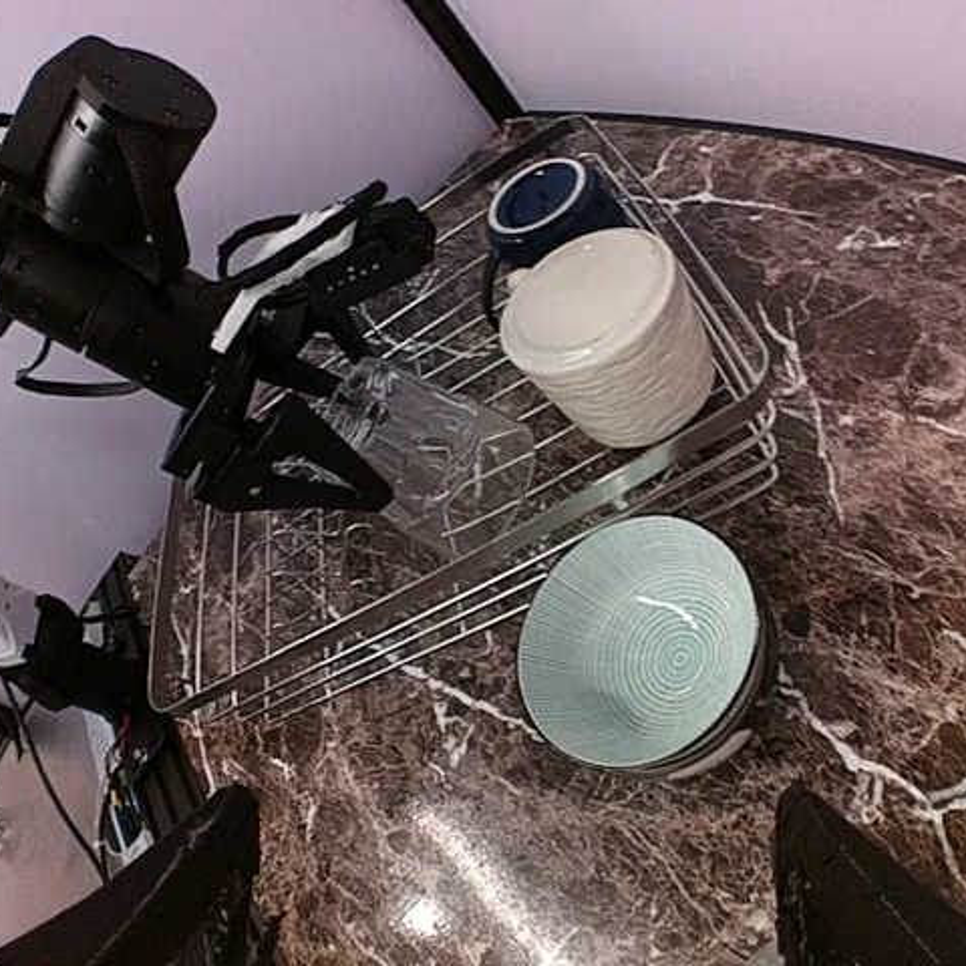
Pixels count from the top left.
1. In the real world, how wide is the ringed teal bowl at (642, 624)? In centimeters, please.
10.8 centimeters.
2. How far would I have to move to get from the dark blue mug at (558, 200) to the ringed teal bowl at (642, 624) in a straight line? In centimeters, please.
25.5 centimeters.
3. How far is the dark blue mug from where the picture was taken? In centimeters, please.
39.8 centimeters.
